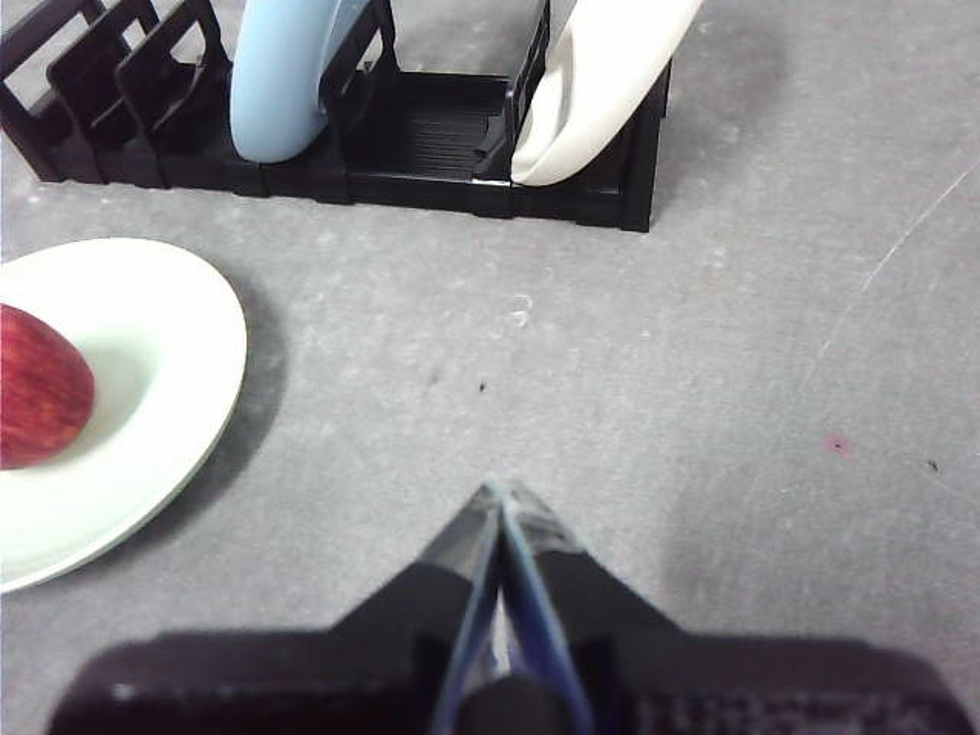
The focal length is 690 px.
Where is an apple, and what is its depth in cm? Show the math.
Position in the image: (39, 405)
Edge pixels: (48, 325), (48, 458)
Span in pixels = 458 - 325 = 133 px
Physical span ≈ 5.9 cm
Distance = focal length · physical span / span in pixels = 690 · 5.9 / 133 = 30.6 cm
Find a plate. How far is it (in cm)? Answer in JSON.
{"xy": [146, 385], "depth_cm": 35.0}
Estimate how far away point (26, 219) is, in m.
0.434
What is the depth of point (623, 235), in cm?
38.5
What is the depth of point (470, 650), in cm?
9.3
